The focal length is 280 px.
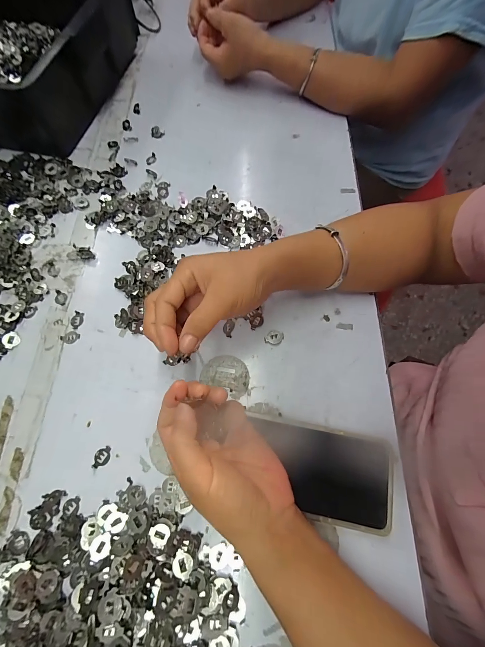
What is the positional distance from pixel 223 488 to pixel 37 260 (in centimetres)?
39.0

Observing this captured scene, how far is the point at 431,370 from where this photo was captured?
44.3 centimetres

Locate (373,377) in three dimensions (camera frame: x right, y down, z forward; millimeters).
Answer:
(141, 61, 303)

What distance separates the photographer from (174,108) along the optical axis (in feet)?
1.672

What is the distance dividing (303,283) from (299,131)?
1.019 feet

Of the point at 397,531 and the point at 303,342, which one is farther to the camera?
the point at 303,342

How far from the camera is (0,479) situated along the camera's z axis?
0.273 m

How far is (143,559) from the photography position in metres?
0.229

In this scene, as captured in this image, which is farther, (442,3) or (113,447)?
(442,3)

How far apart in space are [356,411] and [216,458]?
0.536ft

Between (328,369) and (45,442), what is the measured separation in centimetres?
31.5

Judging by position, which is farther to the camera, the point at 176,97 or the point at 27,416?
the point at 176,97

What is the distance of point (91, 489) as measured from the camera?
26.5cm

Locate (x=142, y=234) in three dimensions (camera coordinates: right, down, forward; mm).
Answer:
(-139, -118, 397)

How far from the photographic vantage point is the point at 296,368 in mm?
314

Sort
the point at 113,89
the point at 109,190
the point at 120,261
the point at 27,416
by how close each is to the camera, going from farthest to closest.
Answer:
the point at 113,89
the point at 109,190
the point at 120,261
the point at 27,416

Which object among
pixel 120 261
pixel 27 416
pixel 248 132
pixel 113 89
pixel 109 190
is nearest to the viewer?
pixel 27 416

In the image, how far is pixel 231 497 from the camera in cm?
18.4

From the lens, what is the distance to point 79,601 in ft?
0.698

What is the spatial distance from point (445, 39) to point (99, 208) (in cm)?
50.6

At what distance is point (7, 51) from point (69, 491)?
2.332 ft

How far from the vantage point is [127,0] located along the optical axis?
1.795ft

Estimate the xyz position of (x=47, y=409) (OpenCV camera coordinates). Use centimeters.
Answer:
(-21.6, 9.8, 30.2)
